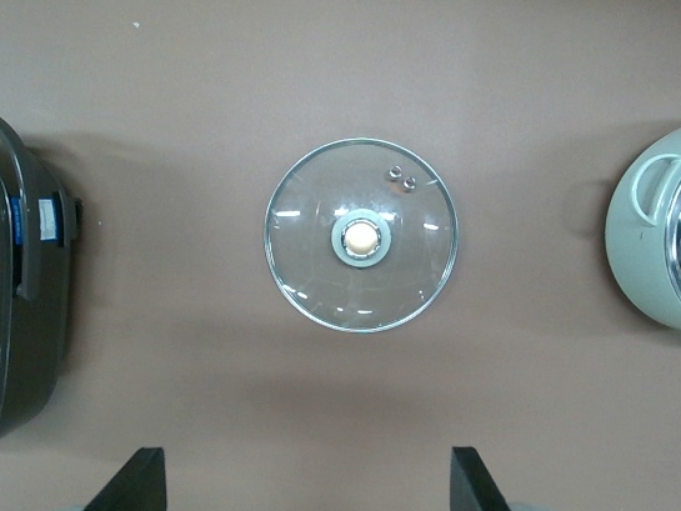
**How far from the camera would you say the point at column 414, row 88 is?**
59.2 centimeters.

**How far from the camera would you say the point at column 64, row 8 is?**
59.5 centimeters.

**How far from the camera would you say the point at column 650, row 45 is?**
58.3 centimeters.

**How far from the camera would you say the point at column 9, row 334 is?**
47.9 centimeters.

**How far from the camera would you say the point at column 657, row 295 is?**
52.3 centimeters.

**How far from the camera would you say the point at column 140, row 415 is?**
63.0 centimeters.

